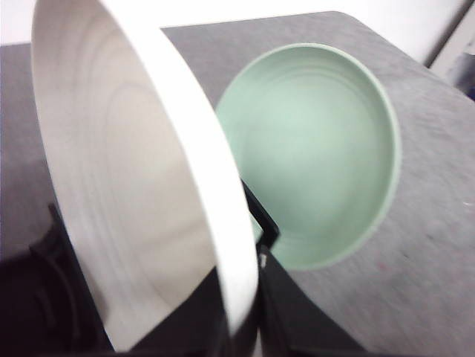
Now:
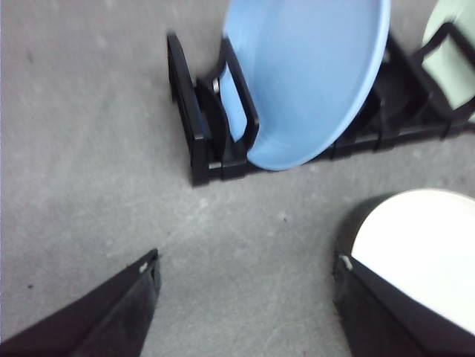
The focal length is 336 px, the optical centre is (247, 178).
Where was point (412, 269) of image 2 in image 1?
out of view
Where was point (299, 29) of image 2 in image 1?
out of view
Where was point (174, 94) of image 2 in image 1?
out of view
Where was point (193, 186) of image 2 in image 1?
out of view
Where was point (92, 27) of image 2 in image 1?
out of view
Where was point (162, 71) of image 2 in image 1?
out of view
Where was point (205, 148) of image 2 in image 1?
out of view
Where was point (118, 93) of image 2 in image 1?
out of view
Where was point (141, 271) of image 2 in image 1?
on the gripper
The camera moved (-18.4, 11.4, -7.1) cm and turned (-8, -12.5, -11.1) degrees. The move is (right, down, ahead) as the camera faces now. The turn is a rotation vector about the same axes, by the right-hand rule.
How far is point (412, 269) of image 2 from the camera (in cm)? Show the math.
In image 1: out of view, so can't triangulate
Depth by eye ≈ 31.8 cm
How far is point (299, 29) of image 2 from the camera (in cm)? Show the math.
In image 1: out of view, so can't triangulate
Depth by eye ≈ 30.1 cm
